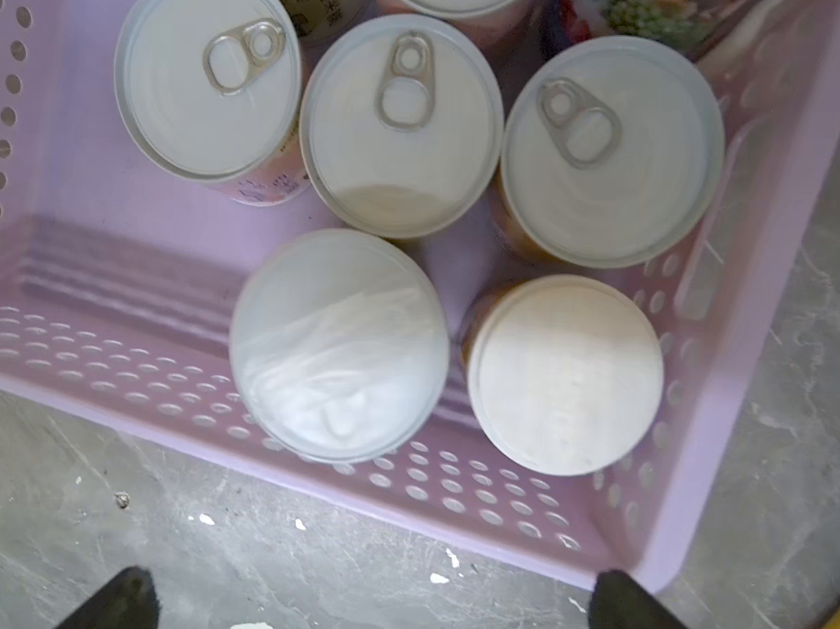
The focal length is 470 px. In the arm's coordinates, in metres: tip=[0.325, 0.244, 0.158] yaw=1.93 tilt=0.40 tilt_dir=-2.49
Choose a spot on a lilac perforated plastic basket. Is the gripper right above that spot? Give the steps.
Lilac perforated plastic basket: at (54, 279)
Spot straight below the gripper: (401, 404)
Gap right in the image ~ -0.196 m
Gap up in the image ~ 0.062 m
Image right, in the arm's axes = (cos(yaw), sin(yaw)) = (cos(1.93), sin(1.93)) = (-0.352, 0.936)
Image up, in the arm's axes = (-sin(yaw), cos(yaw)) = (-0.936, -0.352)
Move = gap right * image right + gap up * image up = -0.196 * (-0.352, 0.936) + 0.062 * (-0.936, -0.352) = (0.011, -0.205) m
Target = tip + move = (0.325, 0.244) + (0.011, -0.205) = (0.336, 0.039) m
Distance to move = sqrt(0.011**2 + (-0.205)**2) = 0.205 m
Lined up (within 0.02 m)? 0.205 >= 0.02, so no
